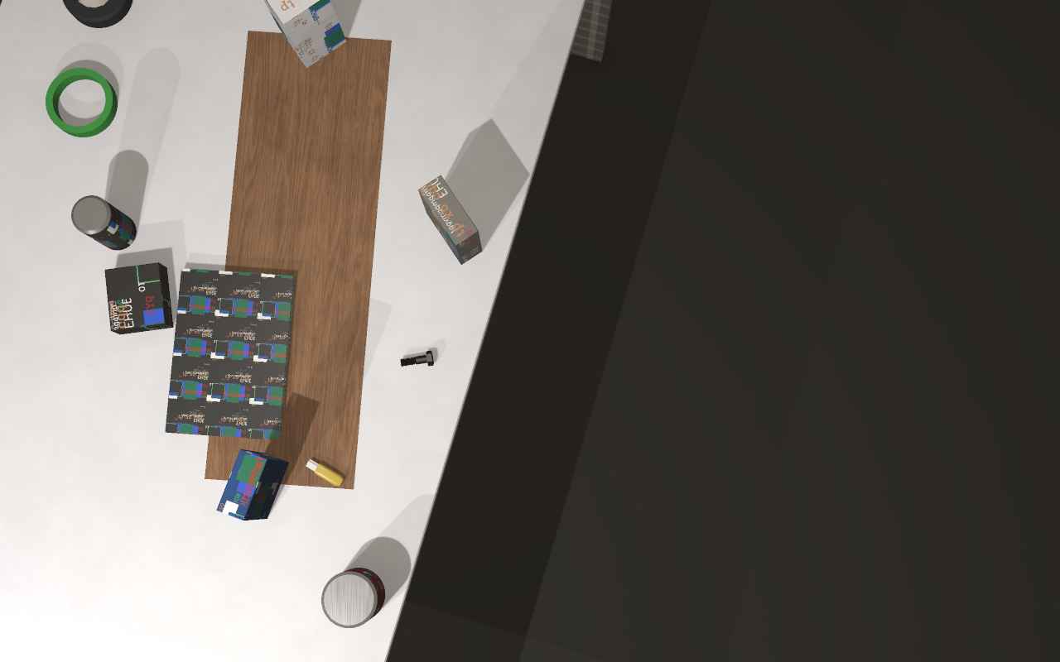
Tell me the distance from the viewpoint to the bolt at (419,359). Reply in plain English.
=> The depth is 200 cm.
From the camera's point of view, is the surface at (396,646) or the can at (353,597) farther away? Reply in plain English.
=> Looks like the surface at (396,646).
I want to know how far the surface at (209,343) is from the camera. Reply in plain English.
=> Its depth is about 200 cm.
